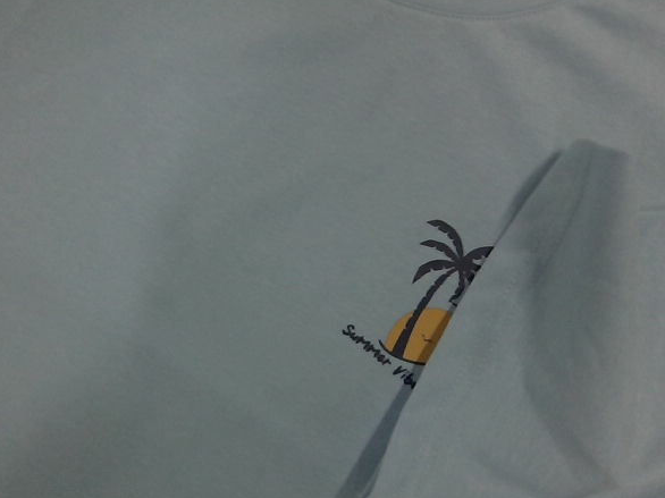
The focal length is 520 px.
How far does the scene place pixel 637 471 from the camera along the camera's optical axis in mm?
205

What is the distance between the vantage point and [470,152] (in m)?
0.228

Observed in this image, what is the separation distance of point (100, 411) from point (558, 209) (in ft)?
0.678

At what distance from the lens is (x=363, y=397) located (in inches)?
8.34

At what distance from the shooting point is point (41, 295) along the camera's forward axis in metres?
0.212

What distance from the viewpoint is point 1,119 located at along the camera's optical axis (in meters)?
0.222

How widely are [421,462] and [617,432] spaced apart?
0.077 meters

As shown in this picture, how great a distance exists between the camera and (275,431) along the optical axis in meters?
0.209

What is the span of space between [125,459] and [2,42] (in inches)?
7.34

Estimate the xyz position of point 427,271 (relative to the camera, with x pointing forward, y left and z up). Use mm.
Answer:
(220, -40, -10)

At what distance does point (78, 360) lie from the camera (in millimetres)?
209

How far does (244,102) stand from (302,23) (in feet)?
0.146

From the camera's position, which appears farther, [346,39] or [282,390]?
[346,39]

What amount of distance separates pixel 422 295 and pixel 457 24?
0.122 meters

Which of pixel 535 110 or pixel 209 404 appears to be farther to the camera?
pixel 535 110

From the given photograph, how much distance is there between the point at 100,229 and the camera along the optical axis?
0.713 ft

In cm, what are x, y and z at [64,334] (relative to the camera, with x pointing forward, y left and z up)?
(21.1, 10.9, -3.5)

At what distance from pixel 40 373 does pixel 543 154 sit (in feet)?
0.749

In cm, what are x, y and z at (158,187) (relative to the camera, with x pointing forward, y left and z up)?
(22.1, 7.4, 2.6)

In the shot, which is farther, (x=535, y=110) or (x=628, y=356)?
(x=535, y=110)

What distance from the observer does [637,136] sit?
9.12 inches
